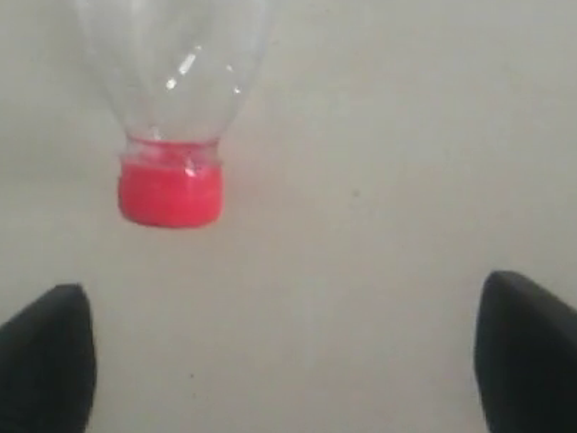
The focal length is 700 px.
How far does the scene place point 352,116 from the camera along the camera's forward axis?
224 mm

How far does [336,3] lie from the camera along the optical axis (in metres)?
0.22

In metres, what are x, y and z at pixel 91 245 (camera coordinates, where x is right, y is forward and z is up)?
(-0.073, 0.260, -0.011)

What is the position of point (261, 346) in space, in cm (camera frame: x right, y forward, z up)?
(-0.9, 24.0, -4.4)

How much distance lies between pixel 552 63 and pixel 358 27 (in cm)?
5.9

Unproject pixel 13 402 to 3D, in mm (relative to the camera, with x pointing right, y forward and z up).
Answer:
(-35, 90, -23)

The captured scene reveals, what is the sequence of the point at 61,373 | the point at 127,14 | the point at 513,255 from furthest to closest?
the point at 127,14
the point at 513,255
the point at 61,373

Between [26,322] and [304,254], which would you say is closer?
[26,322]

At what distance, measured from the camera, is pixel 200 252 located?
245 mm

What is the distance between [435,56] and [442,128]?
0.073 feet

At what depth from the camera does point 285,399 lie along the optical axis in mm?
238

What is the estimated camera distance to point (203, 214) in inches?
7.88

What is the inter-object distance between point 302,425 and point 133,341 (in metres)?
0.07

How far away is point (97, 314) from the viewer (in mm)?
262

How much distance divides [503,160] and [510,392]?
12.5cm

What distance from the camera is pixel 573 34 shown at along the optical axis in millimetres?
202

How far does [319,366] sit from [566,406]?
0.15 metres

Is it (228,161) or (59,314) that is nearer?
(59,314)

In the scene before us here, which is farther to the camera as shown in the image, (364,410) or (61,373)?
(364,410)

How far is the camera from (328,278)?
0.755 feet

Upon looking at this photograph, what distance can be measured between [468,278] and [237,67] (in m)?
0.10

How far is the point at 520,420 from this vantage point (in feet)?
0.31

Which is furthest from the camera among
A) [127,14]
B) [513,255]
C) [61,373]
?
[127,14]
